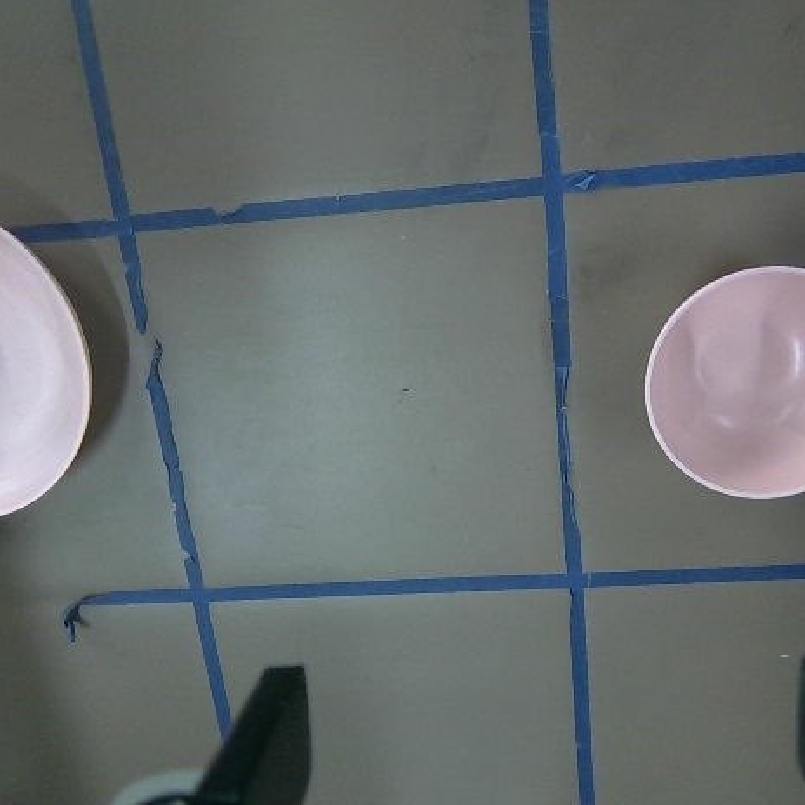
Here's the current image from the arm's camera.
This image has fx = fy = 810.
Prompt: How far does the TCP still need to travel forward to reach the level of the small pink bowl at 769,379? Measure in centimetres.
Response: about 29.2 cm

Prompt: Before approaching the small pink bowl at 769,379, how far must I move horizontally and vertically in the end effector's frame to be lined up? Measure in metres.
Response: 0.140 m right, 0.034 m up

